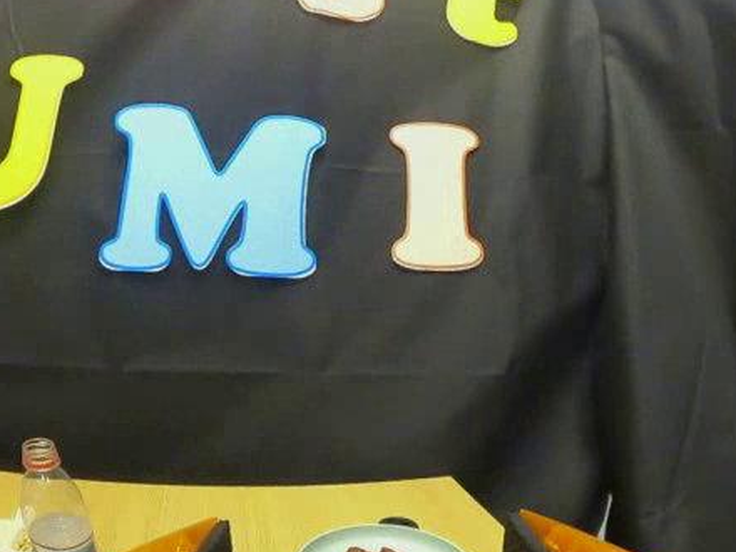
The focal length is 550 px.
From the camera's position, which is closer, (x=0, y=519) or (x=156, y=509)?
(x=0, y=519)

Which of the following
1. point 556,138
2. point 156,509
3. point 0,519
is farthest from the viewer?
point 556,138

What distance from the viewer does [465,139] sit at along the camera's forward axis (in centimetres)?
93.4

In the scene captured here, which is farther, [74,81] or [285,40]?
[285,40]

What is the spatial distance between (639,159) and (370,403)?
0.714m

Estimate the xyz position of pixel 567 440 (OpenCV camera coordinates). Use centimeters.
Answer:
(36.2, 33.3, 87.6)

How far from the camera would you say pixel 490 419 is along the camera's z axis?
0.896m

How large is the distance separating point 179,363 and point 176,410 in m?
0.085

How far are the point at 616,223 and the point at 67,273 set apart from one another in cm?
94.3

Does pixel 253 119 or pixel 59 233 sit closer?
pixel 59 233

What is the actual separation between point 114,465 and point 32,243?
423 millimetres

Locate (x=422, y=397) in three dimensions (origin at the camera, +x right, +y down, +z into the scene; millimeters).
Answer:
(91, 229, 870)

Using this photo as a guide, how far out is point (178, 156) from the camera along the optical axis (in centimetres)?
79.3

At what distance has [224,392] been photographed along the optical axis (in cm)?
79.7

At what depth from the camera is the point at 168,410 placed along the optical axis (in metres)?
0.772

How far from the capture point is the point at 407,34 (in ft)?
3.047

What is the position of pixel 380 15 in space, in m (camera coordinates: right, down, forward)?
(0.025, -0.566, 0.916)

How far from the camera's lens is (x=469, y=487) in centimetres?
87.8

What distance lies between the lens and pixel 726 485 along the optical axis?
633mm

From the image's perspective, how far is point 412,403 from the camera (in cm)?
86.6

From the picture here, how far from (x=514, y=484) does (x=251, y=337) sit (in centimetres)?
56.4

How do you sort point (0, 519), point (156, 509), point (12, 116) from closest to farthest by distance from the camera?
point (0, 519)
point (156, 509)
point (12, 116)

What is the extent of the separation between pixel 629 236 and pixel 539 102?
349 millimetres
